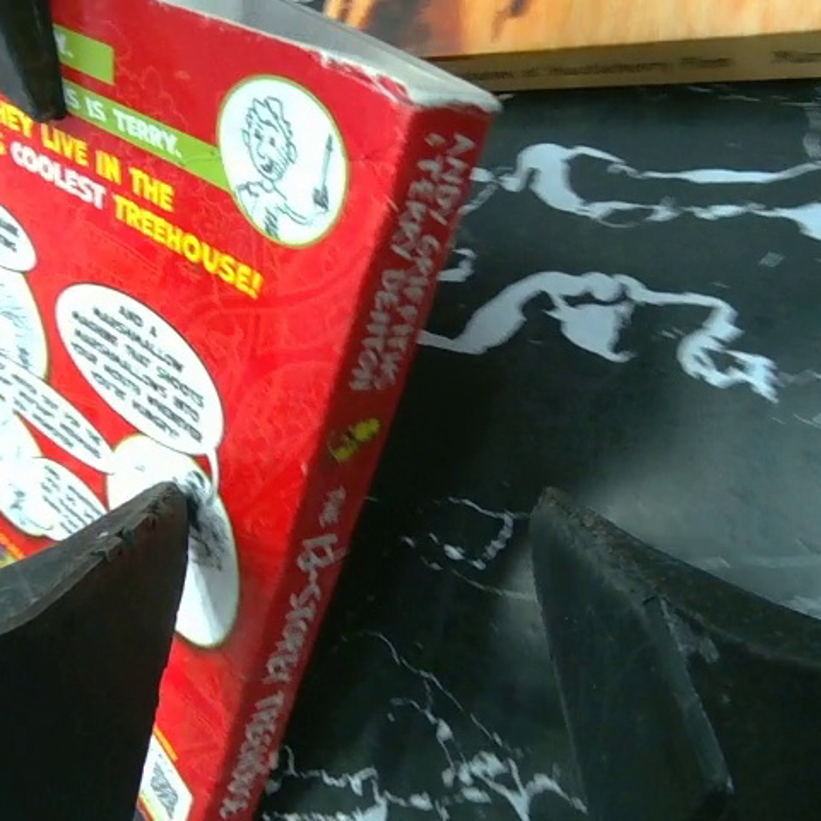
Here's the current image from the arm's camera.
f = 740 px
(1) Suppose the red book near <163, 255> doesn't move. Would the white barcode book near <163, 787> have to travel farther from the camera or closer to the camera to reach it?
Solution: closer
(2) Horizontally in the photo, is the path from the white barcode book near <163, 787> to the orange book near <517, 43> to the right or to the left?
Solution: right
(3) For the orange book near <517, 43>, the stationary target, which direction must the red book near <163, 255> be moved horizontally in the image?
Solution: right
(4) If the gripper picked up the red book near <163, 255>, would it bring it closer to the camera or farther from the camera to place it at the orange book near <517, 43>?
Solution: farther
(5) can you tell me if the white barcode book near <163, 787> is down or up from the red book near <163, 255> in the picture?
Solution: down
(6) in the photo, does the red book near <163, 255> have to go down or up to get to the orange book near <517, 43>?
Solution: up
